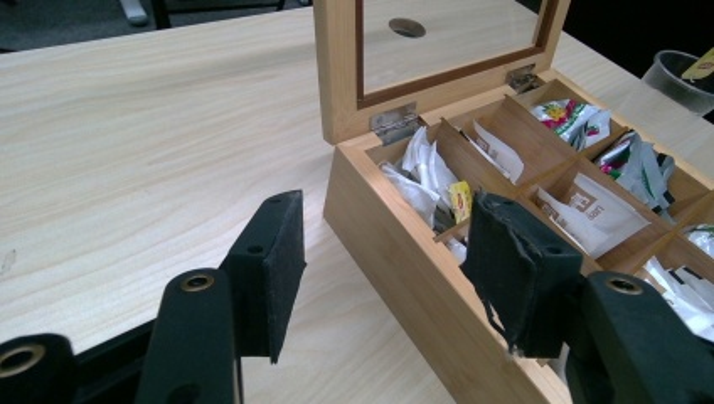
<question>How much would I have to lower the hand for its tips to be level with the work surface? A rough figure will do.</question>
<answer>132 millimetres</answer>
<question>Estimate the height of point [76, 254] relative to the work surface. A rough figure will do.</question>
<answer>0 millimetres</answer>
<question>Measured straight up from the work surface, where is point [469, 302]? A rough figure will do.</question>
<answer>74 millimetres</answer>
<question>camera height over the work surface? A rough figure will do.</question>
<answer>224 millimetres</answer>
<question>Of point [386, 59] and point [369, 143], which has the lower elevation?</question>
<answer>point [369, 143]</answer>
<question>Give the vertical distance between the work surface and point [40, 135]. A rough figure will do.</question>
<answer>0 millimetres</answer>
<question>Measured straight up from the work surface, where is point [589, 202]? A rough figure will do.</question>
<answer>61 millimetres</answer>
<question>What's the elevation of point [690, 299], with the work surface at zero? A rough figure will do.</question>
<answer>57 millimetres</answer>
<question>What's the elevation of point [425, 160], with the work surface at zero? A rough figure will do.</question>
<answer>74 millimetres</answer>
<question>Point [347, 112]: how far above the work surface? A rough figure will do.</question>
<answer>88 millimetres</answer>
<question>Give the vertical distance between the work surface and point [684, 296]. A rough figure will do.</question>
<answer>57 millimetres</answer>
